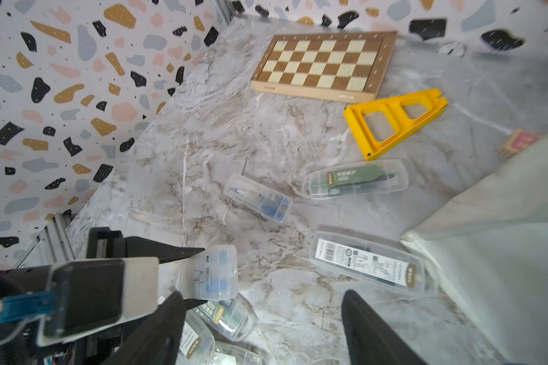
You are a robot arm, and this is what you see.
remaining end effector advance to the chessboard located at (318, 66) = 14.2 in
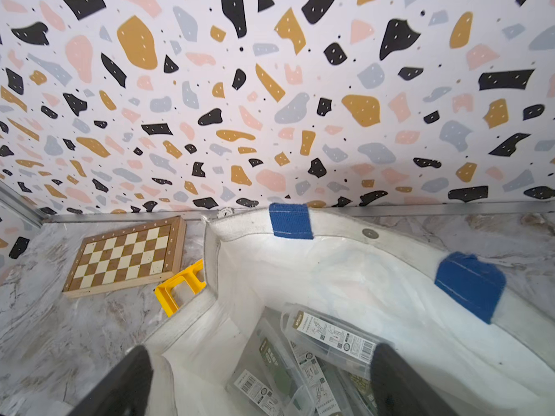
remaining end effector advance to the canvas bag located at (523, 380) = 2.2 in
